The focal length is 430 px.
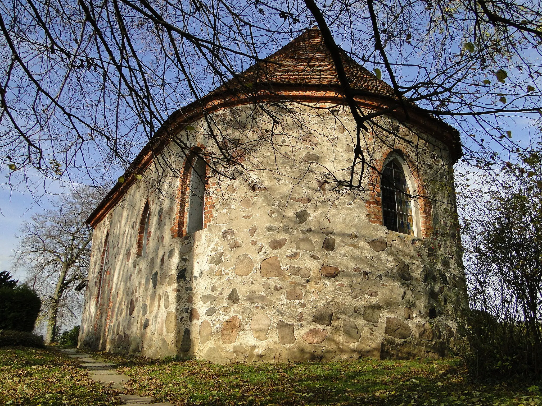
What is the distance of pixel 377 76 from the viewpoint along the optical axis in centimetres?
347

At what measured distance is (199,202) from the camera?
27.7ft

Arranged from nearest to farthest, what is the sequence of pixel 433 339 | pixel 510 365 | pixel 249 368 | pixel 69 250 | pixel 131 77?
1. pixel 131 77
2. pixel 510 365
3. pixel 249 368
4. pixel 433 339
5. pixel 69 250

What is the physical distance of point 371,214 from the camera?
7363mm

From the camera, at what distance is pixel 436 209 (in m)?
8.33

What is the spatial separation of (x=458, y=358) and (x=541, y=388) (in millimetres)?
2073

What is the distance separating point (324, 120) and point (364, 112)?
83cm

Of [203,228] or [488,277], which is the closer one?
[488,277]

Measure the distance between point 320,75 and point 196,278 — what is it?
4.01 metres

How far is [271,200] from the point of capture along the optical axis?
725cm

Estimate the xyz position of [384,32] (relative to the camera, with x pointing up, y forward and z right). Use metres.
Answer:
(1.41, 3.53, 0.94)

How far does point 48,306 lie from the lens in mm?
25922

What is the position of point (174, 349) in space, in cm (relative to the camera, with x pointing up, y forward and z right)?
(-247, 723, -163)

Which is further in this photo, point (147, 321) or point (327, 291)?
point (147, 321)

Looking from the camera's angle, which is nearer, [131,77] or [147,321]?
[131,77]

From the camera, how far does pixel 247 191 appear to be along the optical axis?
742 cm

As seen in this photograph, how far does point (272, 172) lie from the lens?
292 inches

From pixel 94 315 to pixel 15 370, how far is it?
8.36 m

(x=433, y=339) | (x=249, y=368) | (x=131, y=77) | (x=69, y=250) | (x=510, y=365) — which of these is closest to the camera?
(x=131, y=77)

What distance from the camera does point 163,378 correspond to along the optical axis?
548 cm

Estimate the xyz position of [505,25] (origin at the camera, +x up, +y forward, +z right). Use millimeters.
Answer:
(1359, 3281, 1797)

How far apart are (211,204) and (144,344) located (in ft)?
10.5

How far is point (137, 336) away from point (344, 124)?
233 inches
